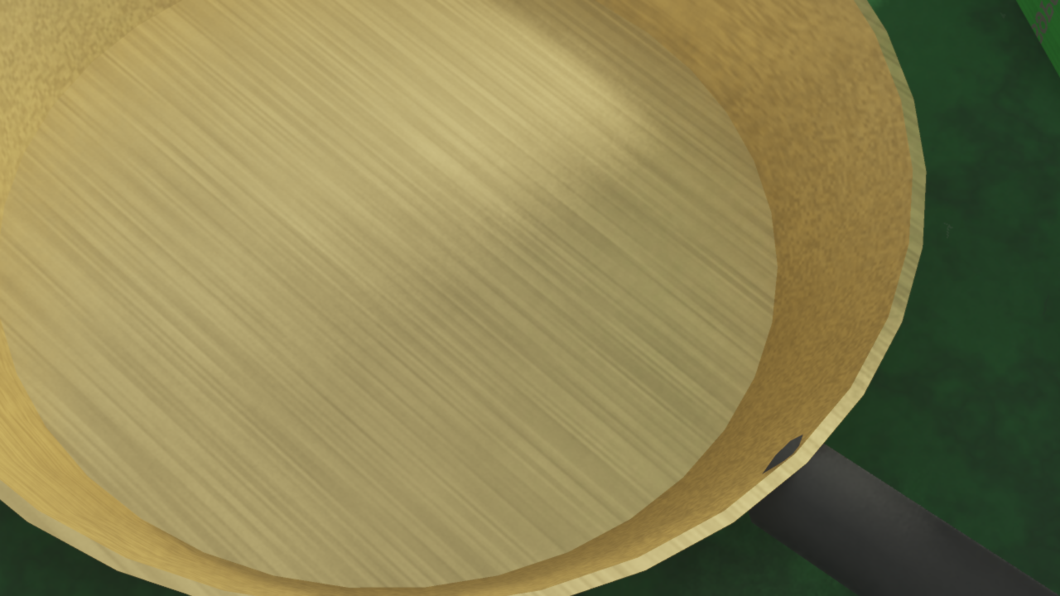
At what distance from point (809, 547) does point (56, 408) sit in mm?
171

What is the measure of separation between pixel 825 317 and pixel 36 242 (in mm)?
186

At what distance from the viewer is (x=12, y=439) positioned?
422mm

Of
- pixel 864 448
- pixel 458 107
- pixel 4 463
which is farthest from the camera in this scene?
pixel 458 107

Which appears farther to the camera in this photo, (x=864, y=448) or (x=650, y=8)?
(x=650, y=8)

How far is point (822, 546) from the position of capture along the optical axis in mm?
397

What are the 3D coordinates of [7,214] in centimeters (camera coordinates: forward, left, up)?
(47.7, 12.5, 2.0)

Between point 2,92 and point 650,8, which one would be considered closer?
point 2,92

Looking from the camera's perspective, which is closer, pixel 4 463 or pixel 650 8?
pixel 4 463

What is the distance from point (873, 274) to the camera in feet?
1.446

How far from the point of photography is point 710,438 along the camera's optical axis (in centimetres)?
45.2

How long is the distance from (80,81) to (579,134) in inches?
4.95

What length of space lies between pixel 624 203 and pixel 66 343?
0.450ft

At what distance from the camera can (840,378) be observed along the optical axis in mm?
421

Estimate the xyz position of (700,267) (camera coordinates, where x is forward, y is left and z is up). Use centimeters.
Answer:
(47.8, -4.1, 0.7)

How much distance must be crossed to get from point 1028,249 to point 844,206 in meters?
0.058

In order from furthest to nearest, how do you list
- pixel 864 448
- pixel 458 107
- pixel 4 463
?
pixel 458 107
pixel 864 448
pixel 4 463

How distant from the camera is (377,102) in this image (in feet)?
1.646

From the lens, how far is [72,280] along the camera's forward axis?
0.467m

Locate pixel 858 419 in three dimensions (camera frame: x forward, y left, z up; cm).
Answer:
(46.2, -7.6, -2.8)

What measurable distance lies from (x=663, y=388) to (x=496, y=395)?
0.127ft

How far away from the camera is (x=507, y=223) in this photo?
483mm

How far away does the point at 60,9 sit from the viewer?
1.624 feet
